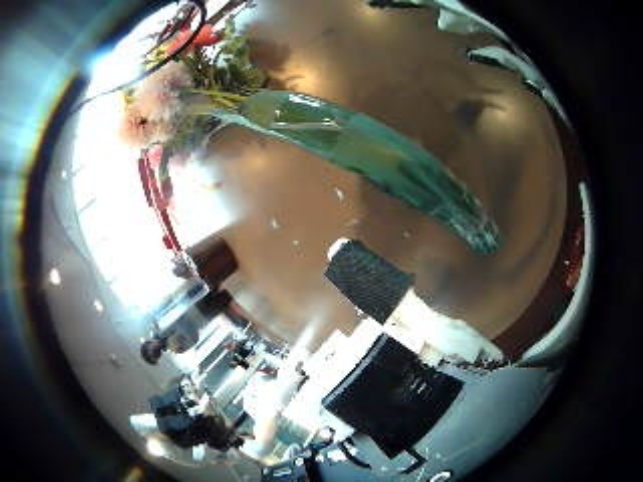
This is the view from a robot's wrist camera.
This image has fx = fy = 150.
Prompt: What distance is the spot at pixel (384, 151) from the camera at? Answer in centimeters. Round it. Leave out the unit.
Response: 8

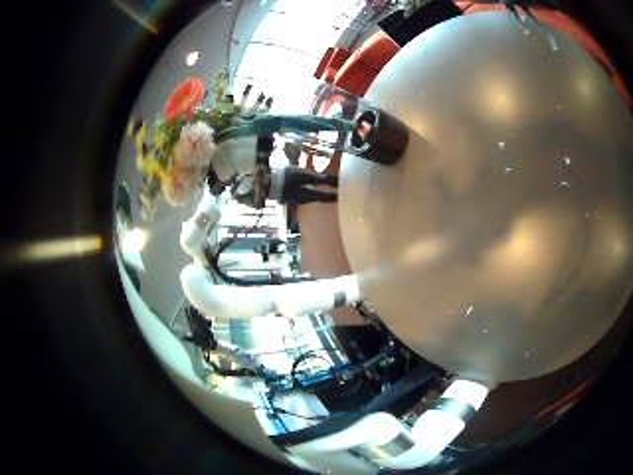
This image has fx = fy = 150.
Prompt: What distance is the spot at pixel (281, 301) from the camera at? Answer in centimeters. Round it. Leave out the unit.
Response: 31

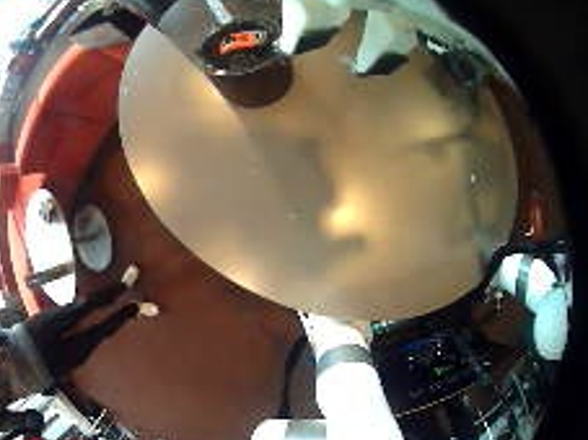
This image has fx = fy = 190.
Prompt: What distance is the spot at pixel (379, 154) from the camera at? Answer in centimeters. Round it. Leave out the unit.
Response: 30

